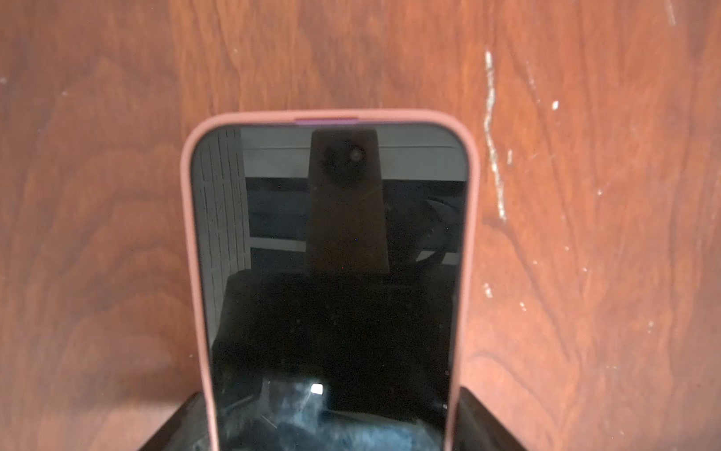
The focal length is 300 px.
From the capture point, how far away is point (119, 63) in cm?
6.9

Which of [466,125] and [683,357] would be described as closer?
[466,125]

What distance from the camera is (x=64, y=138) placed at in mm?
69

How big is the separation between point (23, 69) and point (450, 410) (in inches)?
5.27

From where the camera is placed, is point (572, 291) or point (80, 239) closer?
point (80, 239)

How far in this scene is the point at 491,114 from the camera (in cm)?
10.1

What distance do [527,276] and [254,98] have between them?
112 millimetres

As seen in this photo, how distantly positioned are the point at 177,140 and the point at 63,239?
1.57 inches

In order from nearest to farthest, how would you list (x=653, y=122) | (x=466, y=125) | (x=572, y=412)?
(x=466, y=125) < (x=653, y=122) < (x=572, y=412)

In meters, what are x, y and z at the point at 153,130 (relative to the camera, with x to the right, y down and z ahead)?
(-0.055, -0.024, 0.074)

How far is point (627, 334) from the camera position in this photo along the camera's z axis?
5.52 inches

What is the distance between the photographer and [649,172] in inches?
4.90

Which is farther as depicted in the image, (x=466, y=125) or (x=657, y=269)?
(x=657, y=269)

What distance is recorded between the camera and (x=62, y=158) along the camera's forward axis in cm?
6.9

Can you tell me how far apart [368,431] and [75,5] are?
0.402 ft

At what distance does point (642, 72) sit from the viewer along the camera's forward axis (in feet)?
0.374

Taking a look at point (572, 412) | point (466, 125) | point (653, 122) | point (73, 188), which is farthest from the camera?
point (572, 412)

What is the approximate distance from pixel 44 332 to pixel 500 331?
0.495 feet

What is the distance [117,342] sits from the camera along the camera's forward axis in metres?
0.082

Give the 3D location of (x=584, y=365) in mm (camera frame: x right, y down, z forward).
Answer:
(95, 56, 137)

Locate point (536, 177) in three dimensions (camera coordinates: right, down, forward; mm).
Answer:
(60, -15, 111)

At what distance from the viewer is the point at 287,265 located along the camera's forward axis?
7.5 cm

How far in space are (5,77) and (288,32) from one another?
0.069m
